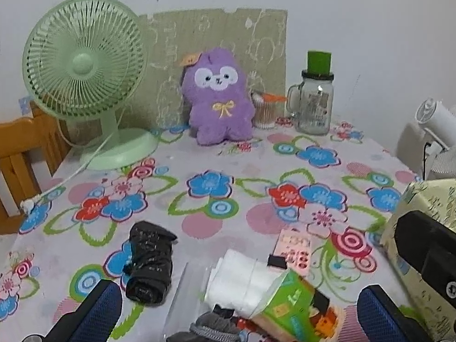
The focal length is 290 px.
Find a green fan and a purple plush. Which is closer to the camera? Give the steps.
Green fan: at (84, 54), depth ≈ 33.8 cm
Purple plush: at (223, 111), depth ≈ 54.2 cm
Depths: 33.8 < 54.2
Closer: green fan
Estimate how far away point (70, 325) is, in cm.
7.3
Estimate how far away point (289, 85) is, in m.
0.675
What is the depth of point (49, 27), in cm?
30.0
